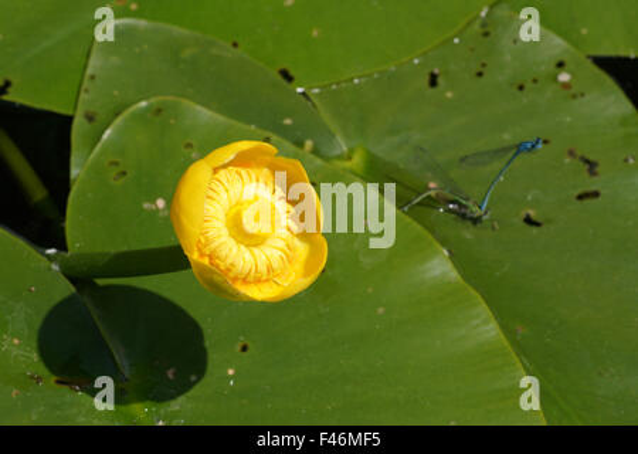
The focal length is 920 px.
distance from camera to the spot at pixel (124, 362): 24 cm
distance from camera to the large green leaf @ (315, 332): 24 cm
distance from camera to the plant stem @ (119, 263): 23 cm
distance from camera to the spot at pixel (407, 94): 29 cm
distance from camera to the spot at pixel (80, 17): 27 cm
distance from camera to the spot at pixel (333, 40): 29 cm
